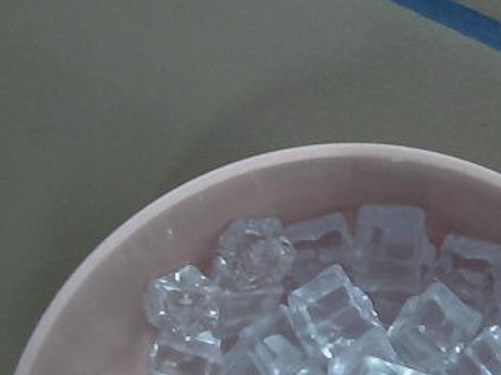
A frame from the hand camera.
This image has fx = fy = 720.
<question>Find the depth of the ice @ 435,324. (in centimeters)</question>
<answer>23.6</answer>
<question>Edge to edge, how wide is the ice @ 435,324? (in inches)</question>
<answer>1.1</answer>
